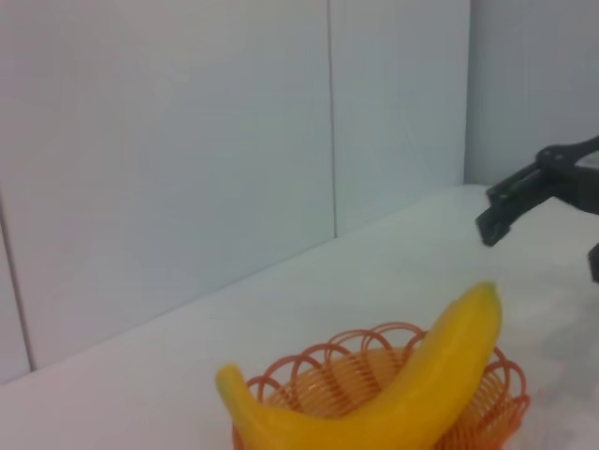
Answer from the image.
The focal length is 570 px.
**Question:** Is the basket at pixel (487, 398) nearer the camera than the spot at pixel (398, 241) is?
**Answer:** Yes

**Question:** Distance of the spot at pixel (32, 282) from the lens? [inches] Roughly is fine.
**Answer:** 17in.

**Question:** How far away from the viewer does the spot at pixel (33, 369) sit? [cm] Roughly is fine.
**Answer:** Looks like 45cm.

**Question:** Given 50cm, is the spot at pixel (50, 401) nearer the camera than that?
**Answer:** Yes

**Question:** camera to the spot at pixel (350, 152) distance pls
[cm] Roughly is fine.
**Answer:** Somewhere near 69cm.

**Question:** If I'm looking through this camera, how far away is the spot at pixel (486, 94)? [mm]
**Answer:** Maybe 882mm.

